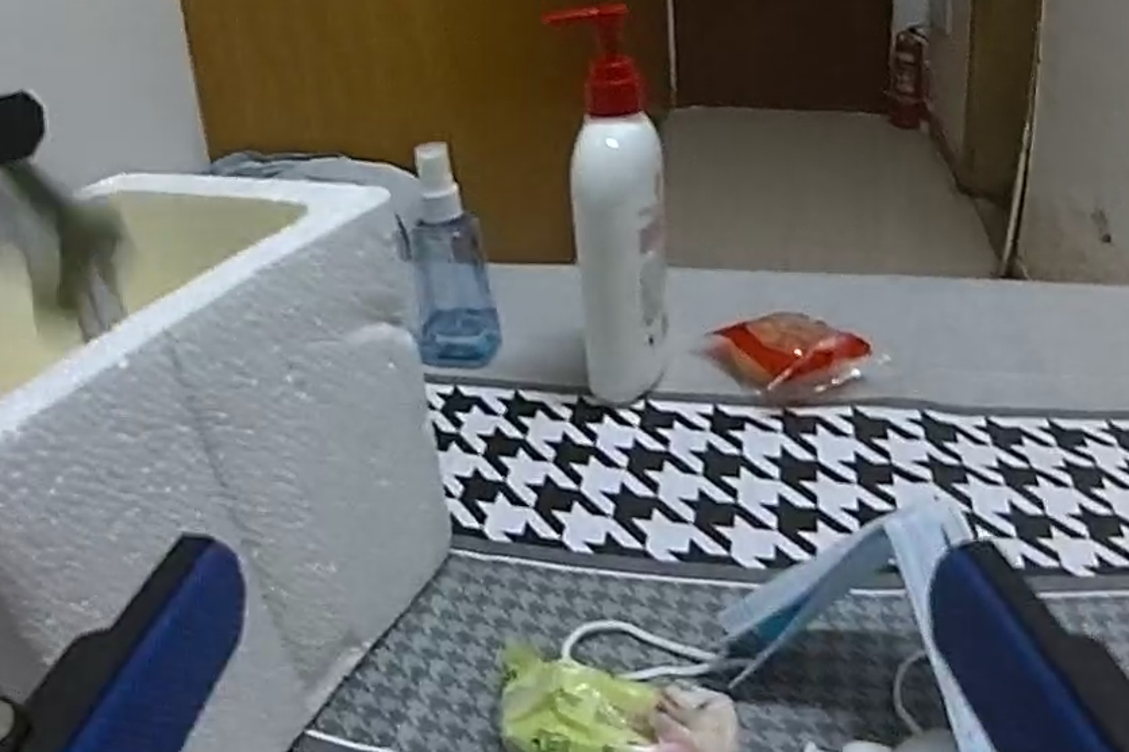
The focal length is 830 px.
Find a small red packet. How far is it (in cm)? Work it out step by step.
Position in the image: (789, 351)
Edge pixels: (718, 358), (874, 350)
Apparent span = sqrt((874 - 718)^2 + (358 - 350)^2) = 156 px
True span: about 8.6 cm
Depth = focal length * true span / apparent span = 830 * 8.6 / 156 = 45.8 cm
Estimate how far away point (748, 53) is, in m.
3.74
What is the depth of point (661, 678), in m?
0.28
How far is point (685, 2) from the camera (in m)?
3.70
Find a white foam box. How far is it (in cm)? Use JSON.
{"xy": [257, 394], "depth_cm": 22.3}
